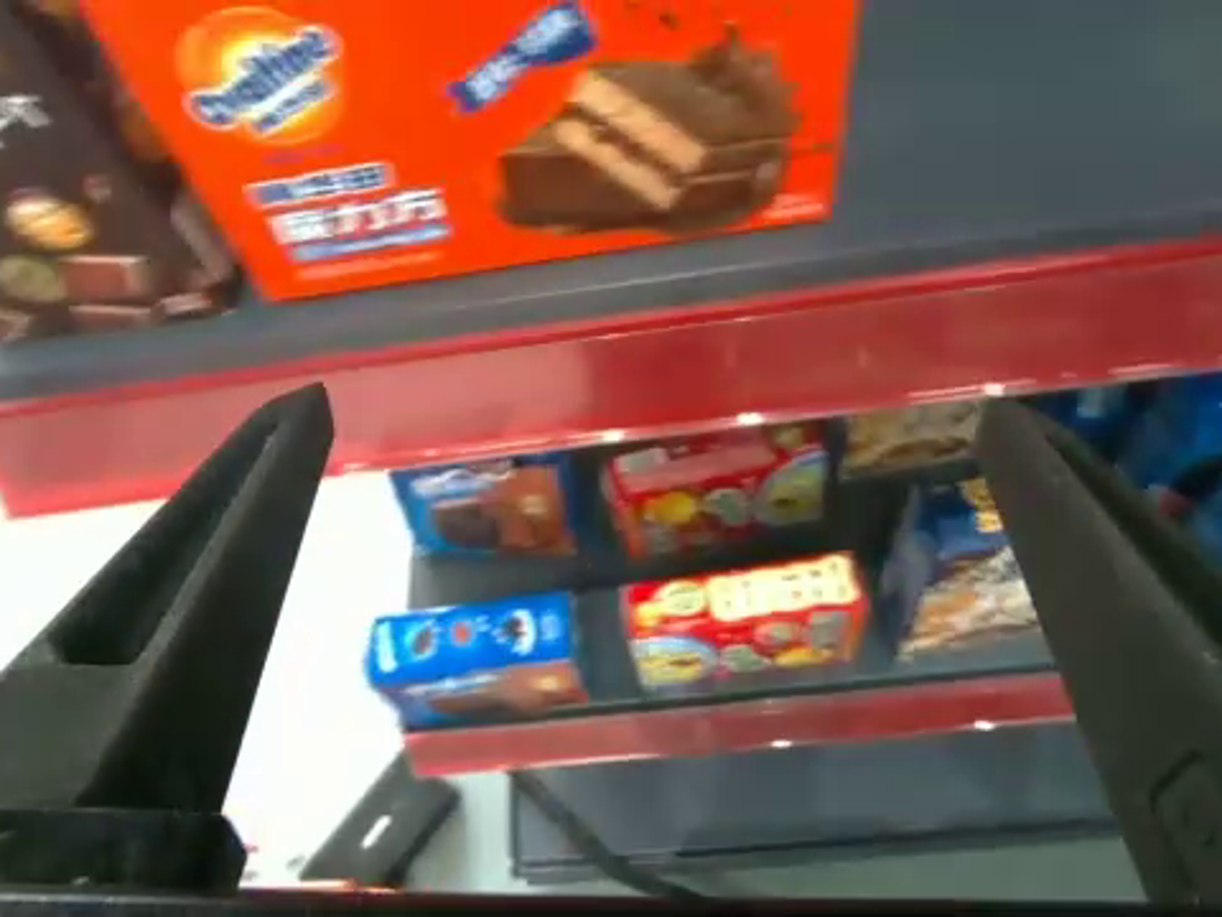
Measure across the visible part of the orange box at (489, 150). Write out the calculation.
Physical span ~ 17.6 cm
Endpoints: (171, 150), (838, 150)
Span in pixels = 838 - 171 = 667 px
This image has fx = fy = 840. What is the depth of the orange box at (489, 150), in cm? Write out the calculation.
Distance = focal length * physical span / span in pixels = 840 * 17.6 / 667 = 22.2 cm
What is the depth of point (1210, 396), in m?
0.512
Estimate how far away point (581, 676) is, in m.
0.559
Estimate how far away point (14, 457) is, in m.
0.269
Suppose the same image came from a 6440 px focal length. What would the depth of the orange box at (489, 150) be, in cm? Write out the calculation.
Distance = focal length * physical span / span in pixels = 6440 * 17.6 / 667 = 169.9 cm
